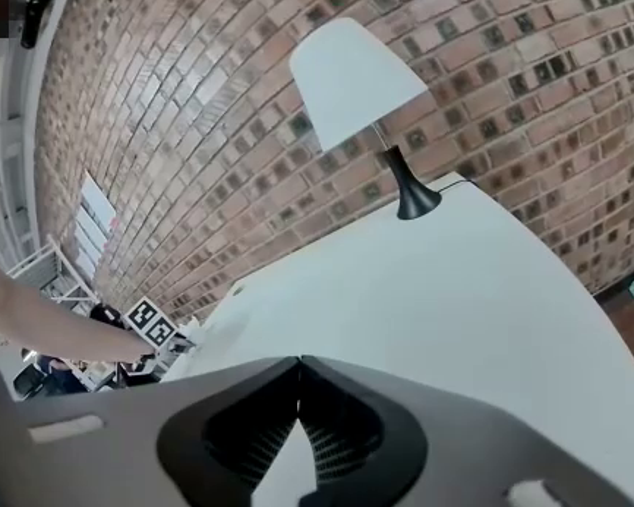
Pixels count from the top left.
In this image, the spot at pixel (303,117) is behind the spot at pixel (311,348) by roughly 20 centimeters.
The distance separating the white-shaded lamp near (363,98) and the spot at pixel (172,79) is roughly 62 centimeters.
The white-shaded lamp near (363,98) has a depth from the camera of 28 centimeters.
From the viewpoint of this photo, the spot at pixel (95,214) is 90 centimeters away.
